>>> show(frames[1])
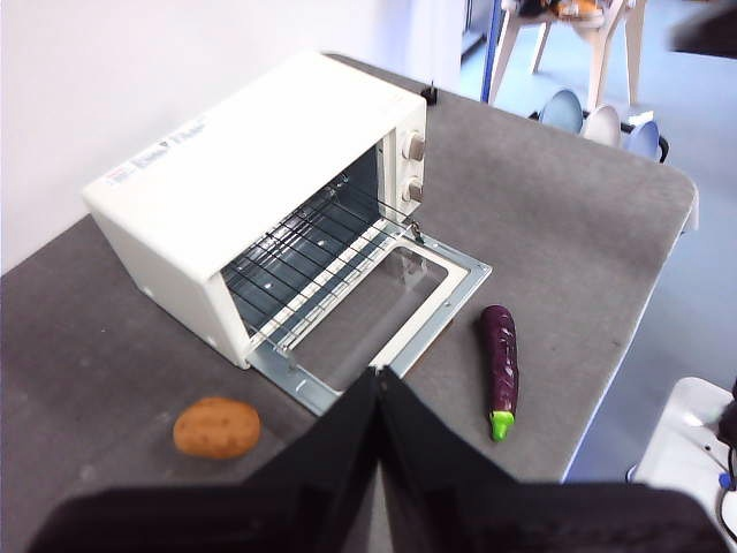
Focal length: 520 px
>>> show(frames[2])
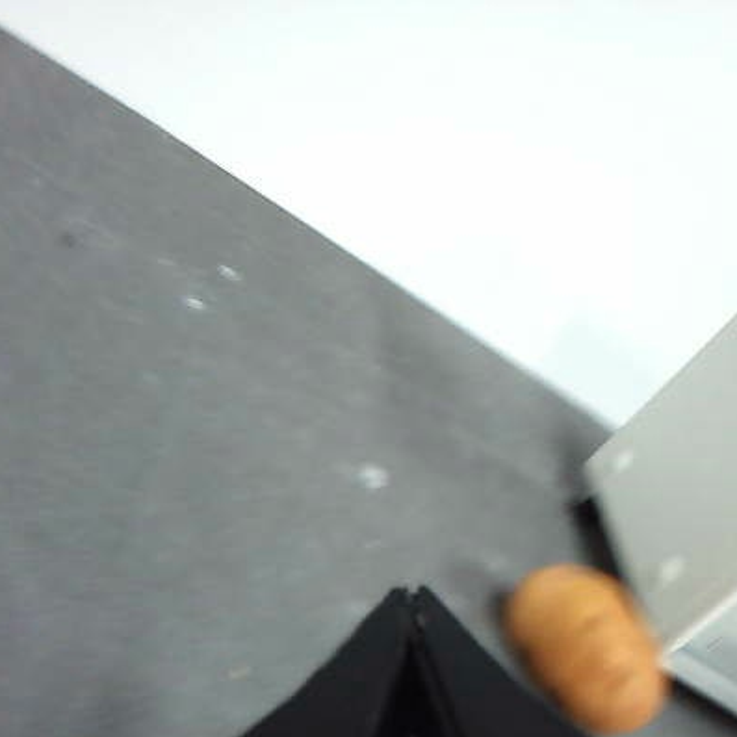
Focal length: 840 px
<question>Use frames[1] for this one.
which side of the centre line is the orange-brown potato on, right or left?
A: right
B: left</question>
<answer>B</answer>
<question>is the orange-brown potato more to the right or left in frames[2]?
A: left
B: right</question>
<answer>B</answer>
